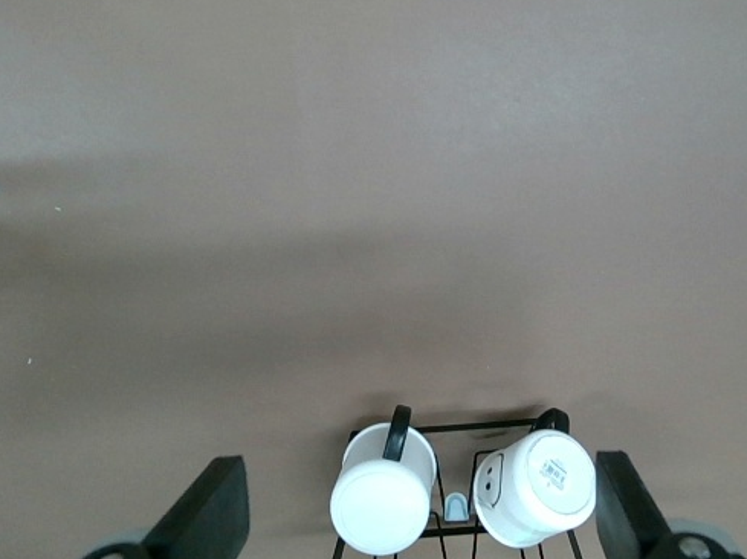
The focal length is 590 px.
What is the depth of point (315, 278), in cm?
62.6
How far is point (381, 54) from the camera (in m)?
0.588
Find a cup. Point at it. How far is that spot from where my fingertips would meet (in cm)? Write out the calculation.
Where the fingertips would meet: pixel (423, 463), depth ≈ 16.4 cm
Cup: pixel (382, 494), depth ≈ 52.0 cm
Ahead = object depth - fingertip depth = 52.0 - 16.4 = 35.6 cm
Right of the fingertips ≈ -5.9 cm
Down from the fingertips ≈ 15.7 cm
Distance = √(ahead² + right² + down²) = √(35.6² + (-5.9)² + 15.7²) = 39.4 cm
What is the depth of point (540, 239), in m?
0.625
